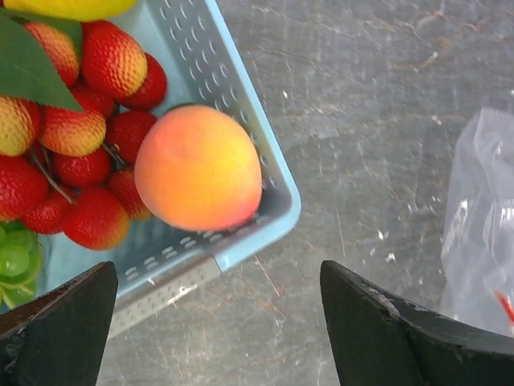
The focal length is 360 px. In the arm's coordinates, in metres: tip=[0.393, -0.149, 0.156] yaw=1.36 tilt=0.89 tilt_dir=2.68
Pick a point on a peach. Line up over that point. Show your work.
Peach: pixel (198, 167)
Where the gripper would land: (170, 246)
Error right in the picture ≈ 0.004 m
Error up in the picture ≈ 0.047 m
Picture right, in the arm's axes = (cos(yaw), sin(yaw)) = (cos(1.36), sin(1.36)) = (0.209, 0.978)
Picture up, in the arm's axes = (-sin(yaw), cos(yaw)) = (-0.978, 0.209)
Move = error right × picture right + error up × picture up = 0.004 × (0.209, 0.978) + 0.047 × (-0.978, 0.209) = (-0.045, 0.014) m
Goal = tip + move = (0.393, -0.149) + (-0.045, 0.014) = (0.348, -0.135) m
Distance to move = √((-0.045)² + 0.014²) = 0.047 m
Lined up before moving (within 0.02 m)? 0.047 ≥ 0.02, so no
